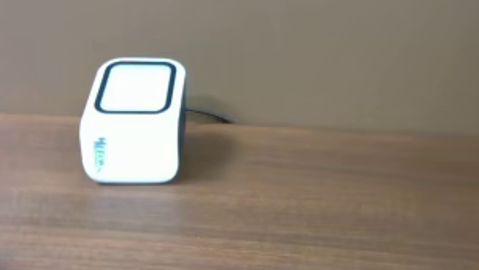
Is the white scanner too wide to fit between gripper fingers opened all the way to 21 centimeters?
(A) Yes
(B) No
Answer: B
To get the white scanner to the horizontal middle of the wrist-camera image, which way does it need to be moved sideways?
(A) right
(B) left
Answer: A
